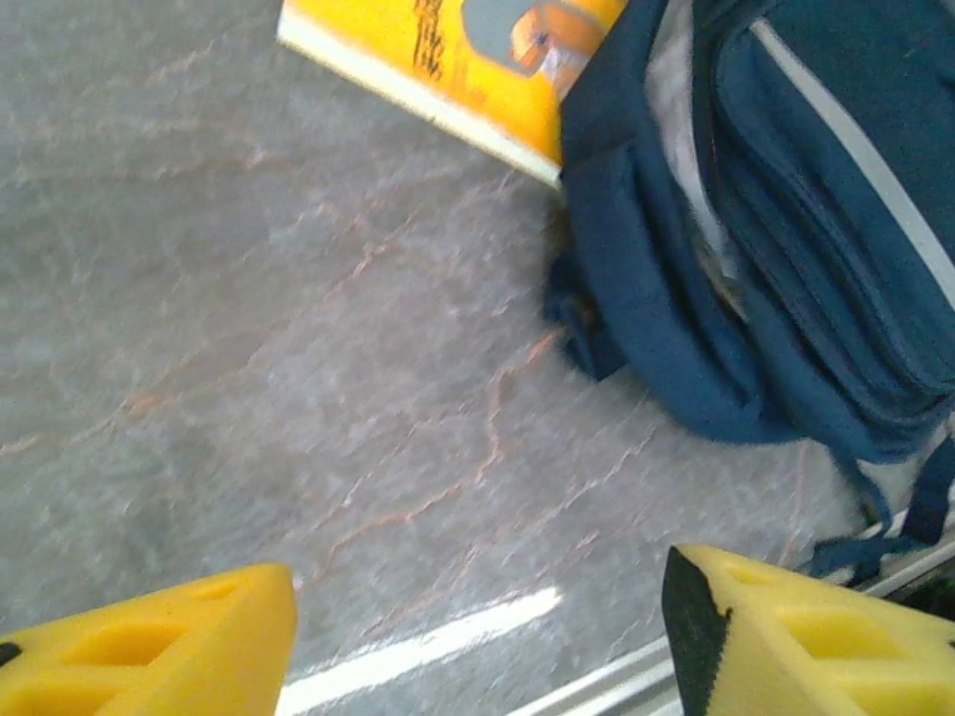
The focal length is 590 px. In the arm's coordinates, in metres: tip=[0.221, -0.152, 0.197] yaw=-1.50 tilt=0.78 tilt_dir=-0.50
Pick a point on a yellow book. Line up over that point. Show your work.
Yellow book: at (485, 67)
Where the gripper would land: (282, 509)
Offset right in the picture ≈ 0.091 m
Offset up in the picture ≈ 0.233 m
Picture right, in the arm's axes = (cos(yaw), sin(yaw)) = (cos(-1.50), sin(-1.50)) = (0.071, -0.997)
Picture up, in the arm's axes = (-sin(yaw), cos(yaw)) = (0.997, 0.071)
Move = offset right × picture right + offset up × picture up = 0.091 × (0.071, -0.997) + 0.233 × (0.997, 0.071) = (0.239, -0.074) m
Target = tip + move = (0.221, -0.152) + (0.239, -0.074) = (0.460, -0.226) m
Distance to move = √(0.239² + (-0.074)²) = 0.250 m
Lined up to begin with (within 0.02 m)? 0.250 ≥ 0.02, so no
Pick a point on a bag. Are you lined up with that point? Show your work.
Bag: at (757, 178)
Where the gripper would land: (282, 509)
Offset right in the picture ≈ 0.194 m
Offset up in the picture ≈ 0.153 m
Picture right, in the arm's axes = (cos(yaw), sin(yaw)) = (cos(-1.50), sin(-1.50)) = (0.071, -0.997)
Picture up, in the arm's axes = (-sin(yaw), cos(yaw)) = (0.997, 0.071)
Move = offset right × picture right + offset up × picture up = 0.194 × (0.071, -0.997) + 0.153 × (0.997, 0.071) = (0.166, -0.183) m
Target = tip + move = (0.221, -0.152) + (0.166, -0.183) = (0.387, -0.335) m
Distance to move = √(0.166² + (-0.183)²) = 0.247 m
Lined up (within 0.02 m)? 0.247 ≥ 0.02, so no
